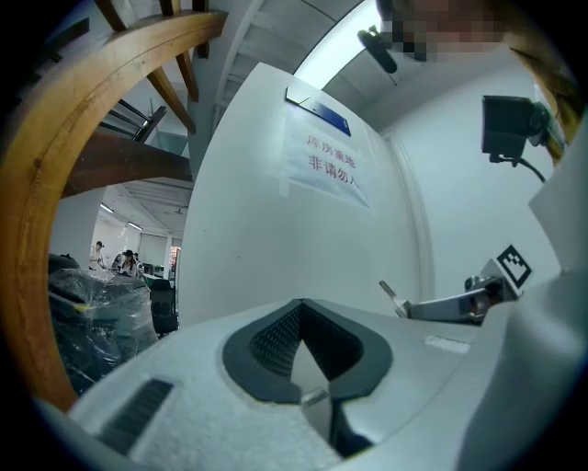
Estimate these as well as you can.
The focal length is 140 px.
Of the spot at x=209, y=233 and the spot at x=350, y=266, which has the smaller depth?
Comparing the spot at x=209, y=233 and the spot at x=350, y=266, the smaller distance from the camera belongs to the spot at x=209, y=233.

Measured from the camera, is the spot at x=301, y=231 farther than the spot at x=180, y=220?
No

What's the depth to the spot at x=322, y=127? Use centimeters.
The distance from the camera to the spot at x=322, y=127 comes out to 38.0 centimetres.

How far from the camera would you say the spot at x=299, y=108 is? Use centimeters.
The range from the camera to the spot at x=299, y=108 is 35.1 centimetres.

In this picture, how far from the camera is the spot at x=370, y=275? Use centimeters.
The depth at the spot at x=370, y=275 is 35.0 centimetres.

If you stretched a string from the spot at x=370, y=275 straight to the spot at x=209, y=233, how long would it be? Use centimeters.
As the crow flies, the spot at x=370, y=275 to the spot at x=209, y=233 is 39.1 centimetres.

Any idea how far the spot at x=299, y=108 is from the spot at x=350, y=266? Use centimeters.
The Euclidean distance from the spot at x=299, y=108 to the spot at x=350, y=266 measures 49.6 centimetres.

